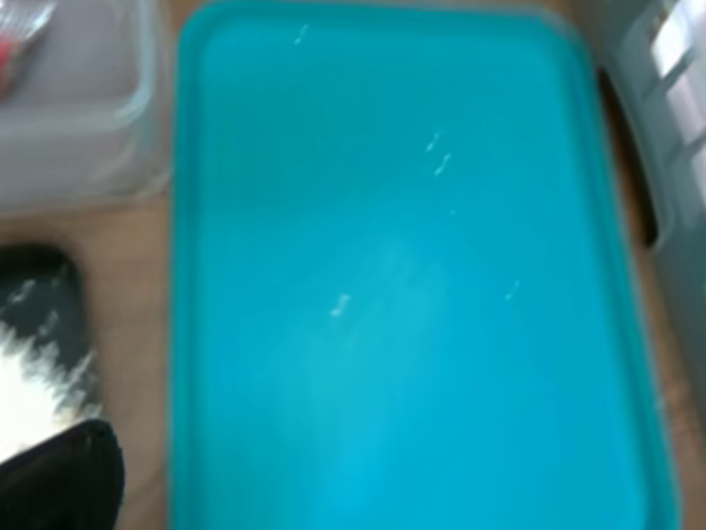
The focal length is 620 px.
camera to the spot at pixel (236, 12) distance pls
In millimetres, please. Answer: Approximately 440 millimetres.
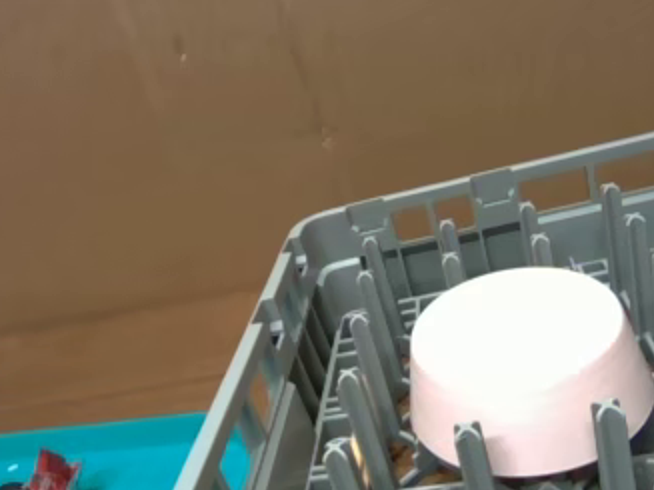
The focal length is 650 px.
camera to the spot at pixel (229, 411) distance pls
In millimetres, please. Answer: Approximately 293 millimetres.
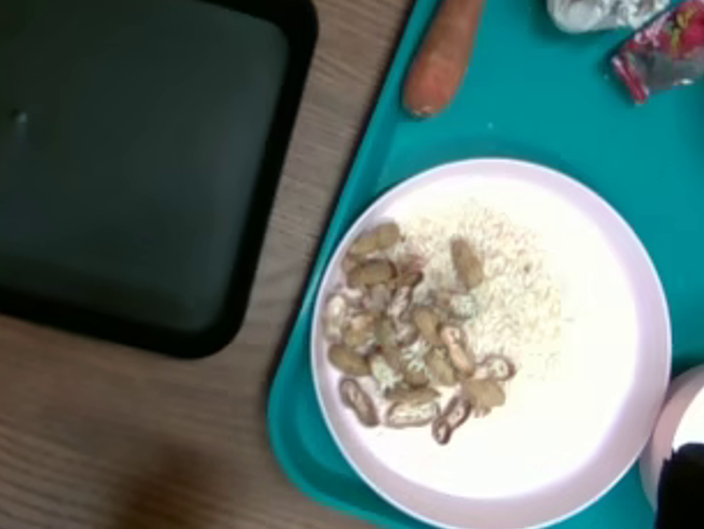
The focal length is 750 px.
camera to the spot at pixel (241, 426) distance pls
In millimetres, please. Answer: Approximately 380 millimetres.
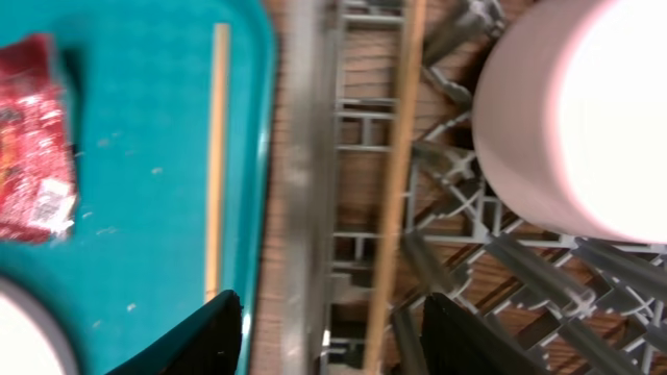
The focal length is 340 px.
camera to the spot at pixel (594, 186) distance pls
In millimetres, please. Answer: Approximately 122 millimetres.
